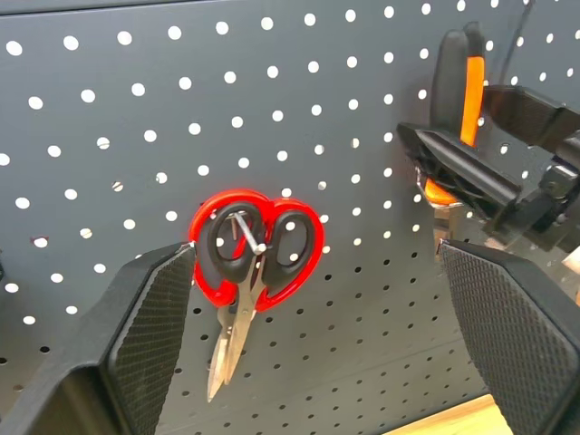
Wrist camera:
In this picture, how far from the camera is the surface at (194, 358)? 261 mm
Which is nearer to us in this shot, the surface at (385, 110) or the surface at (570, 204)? The surface at (570, 204)
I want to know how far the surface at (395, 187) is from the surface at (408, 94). 60 mm
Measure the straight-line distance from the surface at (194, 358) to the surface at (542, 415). 238 mm
